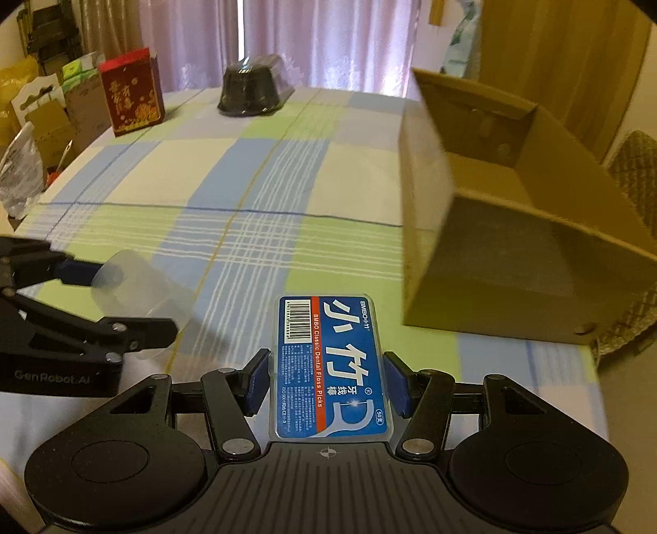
Which of pixel (415, 435) and pixel (114, 298) is the camera farther from? Answer in JSON.
Answer: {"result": "pixel (114, 298)"}
distance pixel (415, 435) and pixel (114, 298)
Report lengths in centimetres. Answer in JSON.
Answer: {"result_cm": 18.5}
Please compare pixel (534, 220) and pixel (132, 399) and say which is nearer to the camera. Answer in JSON.
Answer: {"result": "pixel (132, 399)"}
Judging from the image, how far is pixel (427, 248) from pixel (132, 399), in centimetres? Answer in JSON.
Answer: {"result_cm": 17.8}
Does pixel (528, 162) or pixel (427, 248) sit farther from the camera? Answer in JSON.
Answer: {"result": "pixel (528, 162)"}
